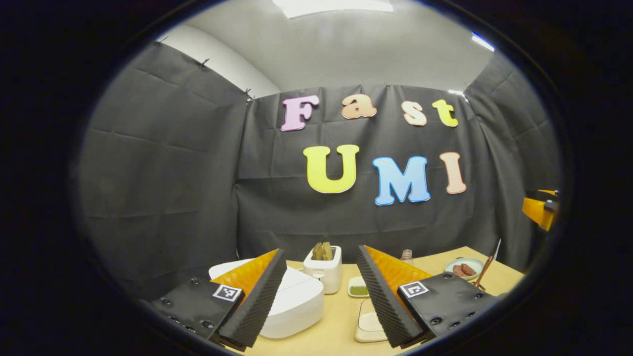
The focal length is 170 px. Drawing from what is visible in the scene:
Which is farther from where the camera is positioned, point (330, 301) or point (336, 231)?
point (336, 231)

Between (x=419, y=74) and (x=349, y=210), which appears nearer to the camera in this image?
(x=349, y=210)

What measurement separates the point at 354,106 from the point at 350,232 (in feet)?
3.135

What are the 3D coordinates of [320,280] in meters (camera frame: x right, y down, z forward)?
(0.013, 0.446, 0.501)

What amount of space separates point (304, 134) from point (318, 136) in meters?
0.103

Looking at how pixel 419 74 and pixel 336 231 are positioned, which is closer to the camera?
pixel 336 231

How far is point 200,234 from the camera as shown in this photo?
2.448 ft

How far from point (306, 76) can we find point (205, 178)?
261.4 cm

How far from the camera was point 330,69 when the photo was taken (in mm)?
2111

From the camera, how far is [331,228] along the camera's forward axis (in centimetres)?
89.4

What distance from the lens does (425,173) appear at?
80.6 cm

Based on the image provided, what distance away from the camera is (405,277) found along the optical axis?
0.078 meters

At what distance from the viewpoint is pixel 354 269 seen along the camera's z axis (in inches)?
27.92

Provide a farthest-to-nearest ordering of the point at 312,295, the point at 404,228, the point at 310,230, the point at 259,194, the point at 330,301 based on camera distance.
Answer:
the point at 259,194
the point at 310,230
the point at 404,228
the point at 330,301
the point at 312,295

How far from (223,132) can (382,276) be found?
1294mm

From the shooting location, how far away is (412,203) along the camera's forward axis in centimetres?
79.1

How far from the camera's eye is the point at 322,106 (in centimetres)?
110.8

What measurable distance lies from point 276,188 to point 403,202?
0.794 metres

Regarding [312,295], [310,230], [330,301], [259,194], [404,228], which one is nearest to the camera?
[312,295]

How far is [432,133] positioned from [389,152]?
1.212ft

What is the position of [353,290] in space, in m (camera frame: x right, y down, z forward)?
(0.148, 0.516, 0.494)

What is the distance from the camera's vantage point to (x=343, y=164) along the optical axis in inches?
37.80

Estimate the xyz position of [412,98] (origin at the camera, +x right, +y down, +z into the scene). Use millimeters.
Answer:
(724, -687, 931)
